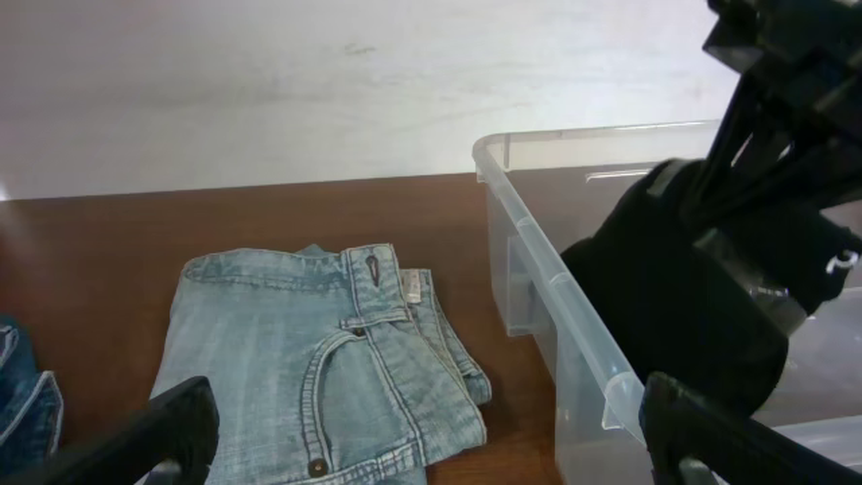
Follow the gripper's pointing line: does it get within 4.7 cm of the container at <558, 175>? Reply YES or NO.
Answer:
NO.
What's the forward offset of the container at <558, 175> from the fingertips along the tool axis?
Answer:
Roughly 28.0 cm.
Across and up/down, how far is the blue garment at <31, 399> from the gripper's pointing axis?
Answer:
Left: 23.3 cm, down: 12.1 cm.
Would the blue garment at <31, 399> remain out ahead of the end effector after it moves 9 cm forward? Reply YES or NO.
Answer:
YES.
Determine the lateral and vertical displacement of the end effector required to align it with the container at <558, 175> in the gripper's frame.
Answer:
Right: 10.4 cm, down: 3.7 cm.
